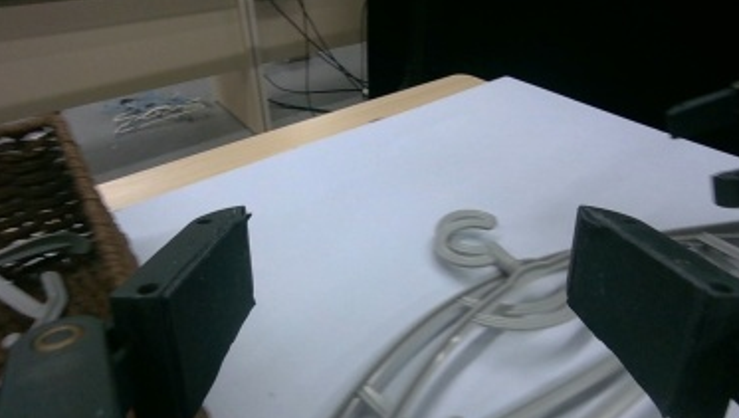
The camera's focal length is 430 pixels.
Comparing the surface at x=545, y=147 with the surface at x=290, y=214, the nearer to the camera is the surface at x=290, y=214.
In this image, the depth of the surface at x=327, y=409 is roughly 10.3 inches.
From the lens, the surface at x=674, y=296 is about 2.8 inches away.
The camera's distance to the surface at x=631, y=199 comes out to 16.9 inches.
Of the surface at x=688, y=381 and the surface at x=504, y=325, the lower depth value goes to the surface at x=688, y=381.
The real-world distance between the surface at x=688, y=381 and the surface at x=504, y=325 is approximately 9.8 inches.
